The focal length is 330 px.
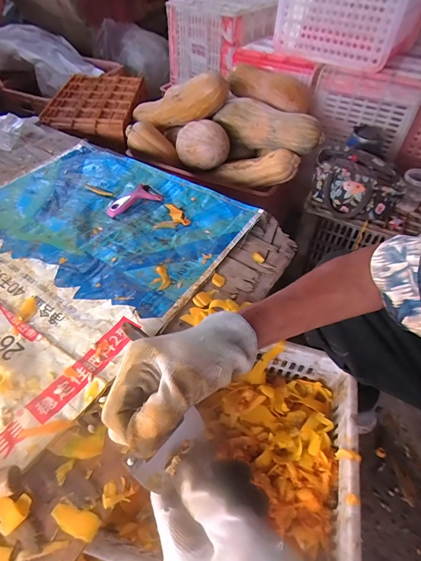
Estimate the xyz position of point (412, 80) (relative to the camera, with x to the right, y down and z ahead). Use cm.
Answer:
(61.4, -60.7, 99.3)

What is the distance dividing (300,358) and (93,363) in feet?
1.175

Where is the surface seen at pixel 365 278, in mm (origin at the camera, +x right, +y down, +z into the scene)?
(165, -2, 346)

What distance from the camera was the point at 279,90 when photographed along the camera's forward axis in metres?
0.929

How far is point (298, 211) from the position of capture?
3.965ft

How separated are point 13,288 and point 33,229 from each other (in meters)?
0.153

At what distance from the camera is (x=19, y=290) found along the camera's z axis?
560 mm

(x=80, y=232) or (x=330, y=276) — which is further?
(x=80, y=232)

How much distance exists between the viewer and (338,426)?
0.547 meters

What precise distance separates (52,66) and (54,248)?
43.22 inches

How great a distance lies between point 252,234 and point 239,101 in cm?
49.3

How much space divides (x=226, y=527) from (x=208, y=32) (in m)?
1.405

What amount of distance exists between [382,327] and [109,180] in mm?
657

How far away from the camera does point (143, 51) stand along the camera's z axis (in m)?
1.618

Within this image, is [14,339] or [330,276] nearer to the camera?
[330,276]

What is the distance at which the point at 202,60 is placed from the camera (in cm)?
125.1

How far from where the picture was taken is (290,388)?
0.627 metres

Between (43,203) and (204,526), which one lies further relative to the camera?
(43,203)

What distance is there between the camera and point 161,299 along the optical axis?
1.817ft

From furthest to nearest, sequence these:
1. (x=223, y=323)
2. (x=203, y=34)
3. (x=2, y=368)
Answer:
(x=203, y=34) > (x=2, y=368) > (x=223, y=323)

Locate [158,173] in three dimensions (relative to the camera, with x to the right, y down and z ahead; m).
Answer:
(-0.129, -0.265, 0.806)

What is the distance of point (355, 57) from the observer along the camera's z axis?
954 millimetres

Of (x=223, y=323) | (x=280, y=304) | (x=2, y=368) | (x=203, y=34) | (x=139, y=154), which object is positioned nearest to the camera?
(x=223, y=323)
